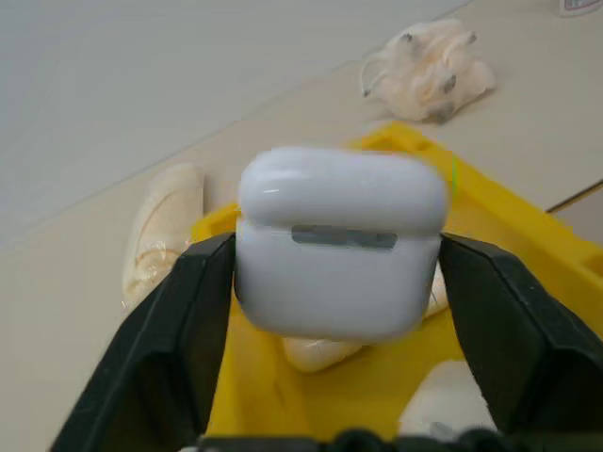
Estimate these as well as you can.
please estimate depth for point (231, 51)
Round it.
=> 18 in
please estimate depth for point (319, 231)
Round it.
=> 3 in
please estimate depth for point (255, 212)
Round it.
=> 3 in
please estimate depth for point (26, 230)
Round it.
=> 19 in
